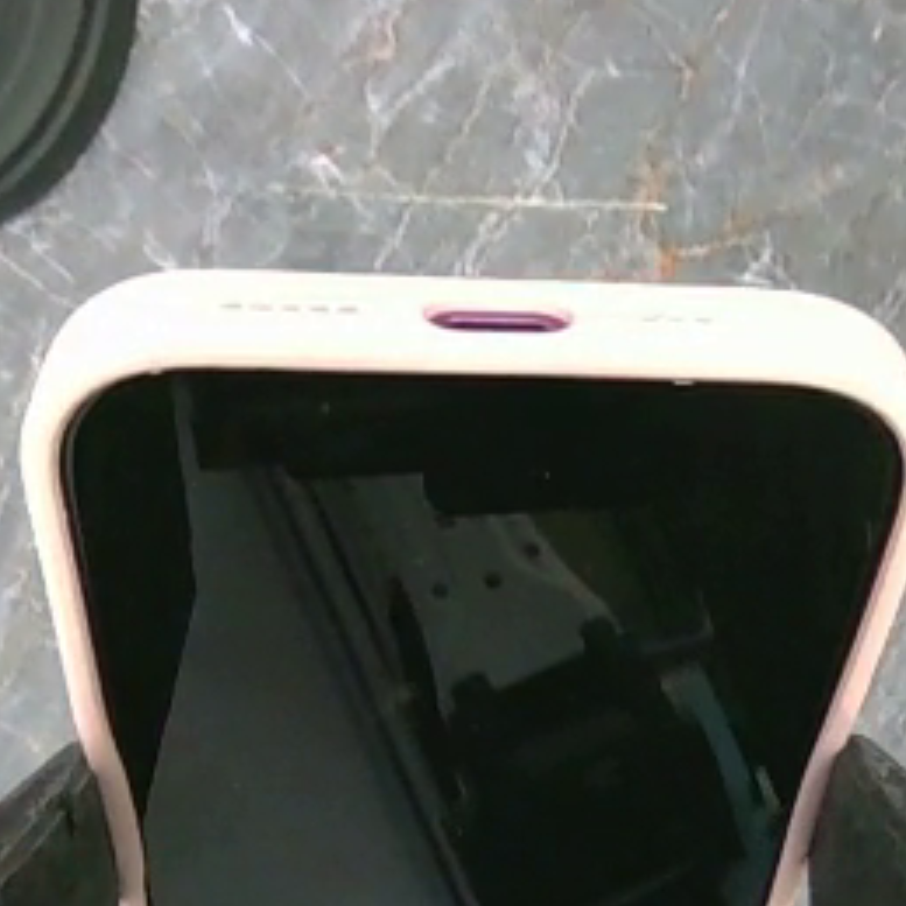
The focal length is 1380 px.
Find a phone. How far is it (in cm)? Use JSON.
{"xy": [473, 599], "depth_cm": 12.2}
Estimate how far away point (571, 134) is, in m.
0.286
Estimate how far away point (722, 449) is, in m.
0.111
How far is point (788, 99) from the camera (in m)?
0.271
